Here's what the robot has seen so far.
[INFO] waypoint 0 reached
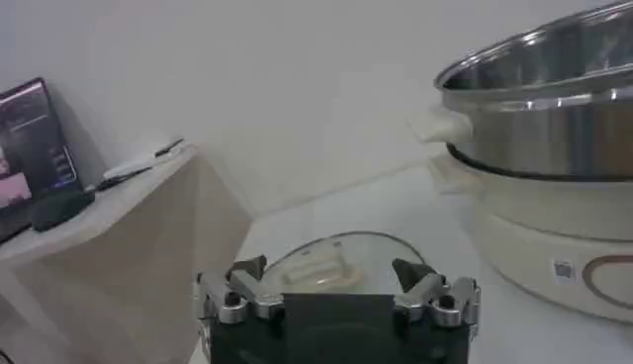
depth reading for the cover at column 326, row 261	46.6 cm
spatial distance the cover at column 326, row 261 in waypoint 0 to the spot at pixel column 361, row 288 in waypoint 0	6.0 cm
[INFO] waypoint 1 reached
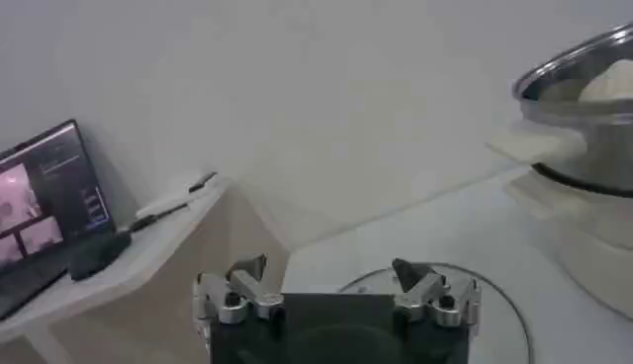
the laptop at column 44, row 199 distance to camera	69.6 cm
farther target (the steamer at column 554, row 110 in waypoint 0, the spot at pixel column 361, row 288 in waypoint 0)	The spot at pixel column 361, row 288 in waypoint 0
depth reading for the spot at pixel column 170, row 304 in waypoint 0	91.8 cm
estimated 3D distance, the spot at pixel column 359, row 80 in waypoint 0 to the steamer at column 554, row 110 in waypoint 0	46.8 cm
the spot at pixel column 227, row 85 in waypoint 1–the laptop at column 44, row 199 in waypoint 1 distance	47.2 cm
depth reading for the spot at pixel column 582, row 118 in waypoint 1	23.9 cm
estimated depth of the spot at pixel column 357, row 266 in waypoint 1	58.5 cm
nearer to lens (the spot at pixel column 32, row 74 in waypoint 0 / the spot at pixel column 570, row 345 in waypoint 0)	The spot at pixel column 570, row 345 in waypoint 0
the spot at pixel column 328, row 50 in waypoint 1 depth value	60.9 cm
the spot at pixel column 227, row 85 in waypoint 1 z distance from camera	64.5 cm
